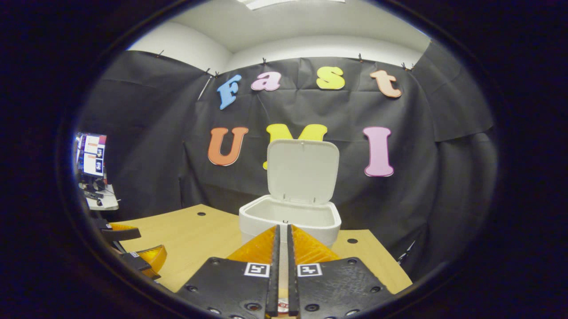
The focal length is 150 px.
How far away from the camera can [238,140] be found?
870 millimetres

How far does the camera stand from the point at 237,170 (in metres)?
0.848

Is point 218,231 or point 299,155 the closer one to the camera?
point 299,155

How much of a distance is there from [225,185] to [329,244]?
0.793 m

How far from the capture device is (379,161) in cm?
62.9

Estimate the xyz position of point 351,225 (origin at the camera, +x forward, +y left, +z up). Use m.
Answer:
(0.674, -0.373, -0.393)

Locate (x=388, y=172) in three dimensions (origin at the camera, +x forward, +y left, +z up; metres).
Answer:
(0.606, -0.546, -0.047)

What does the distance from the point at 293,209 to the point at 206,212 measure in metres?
0.688

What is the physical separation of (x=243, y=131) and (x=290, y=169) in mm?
599

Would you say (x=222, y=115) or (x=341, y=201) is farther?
(x=222, y=115)

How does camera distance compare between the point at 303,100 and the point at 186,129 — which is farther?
the point at 186,129

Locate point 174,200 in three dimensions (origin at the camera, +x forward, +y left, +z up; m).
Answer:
(0.855, 0.908, -0.336)

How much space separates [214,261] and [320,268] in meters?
0.066

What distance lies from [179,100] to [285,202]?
3.990ft

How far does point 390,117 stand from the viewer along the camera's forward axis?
0.609m

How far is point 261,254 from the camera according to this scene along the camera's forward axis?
0.087 m

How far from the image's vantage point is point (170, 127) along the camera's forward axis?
2.617 ft

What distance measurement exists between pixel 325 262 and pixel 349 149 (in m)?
0.721

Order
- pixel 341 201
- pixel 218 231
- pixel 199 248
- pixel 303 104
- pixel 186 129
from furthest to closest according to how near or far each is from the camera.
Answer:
pixel 186 129 → pixel 303 104 → pixel 341 201 → pixel 218 231 → pixel 199 248

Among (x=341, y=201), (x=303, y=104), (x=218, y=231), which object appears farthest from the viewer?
(x=303, y=104)

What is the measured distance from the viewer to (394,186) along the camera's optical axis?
598 mm

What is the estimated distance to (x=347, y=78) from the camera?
28.30 inches

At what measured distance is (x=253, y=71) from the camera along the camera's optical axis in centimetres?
94.1
